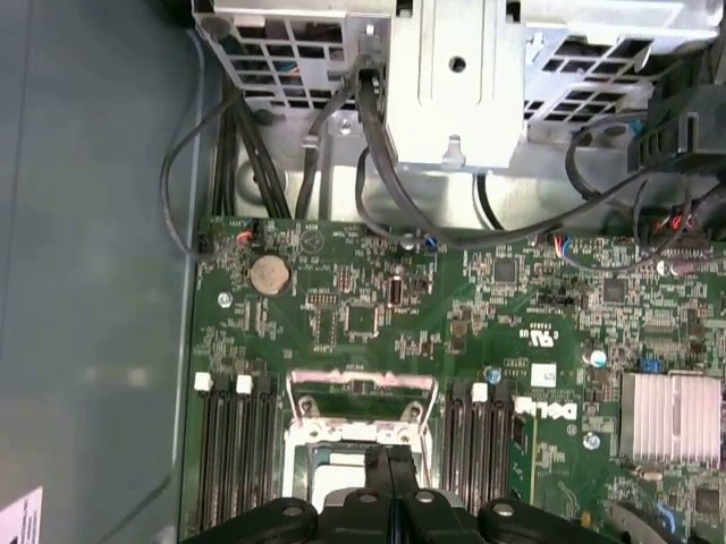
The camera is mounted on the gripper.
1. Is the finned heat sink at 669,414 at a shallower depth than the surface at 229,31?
no
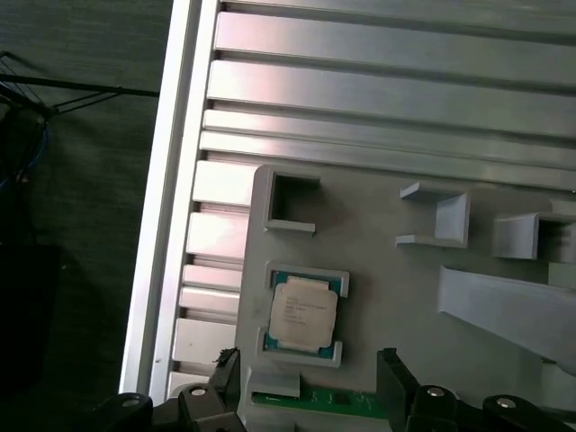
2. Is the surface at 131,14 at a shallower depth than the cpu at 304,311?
no
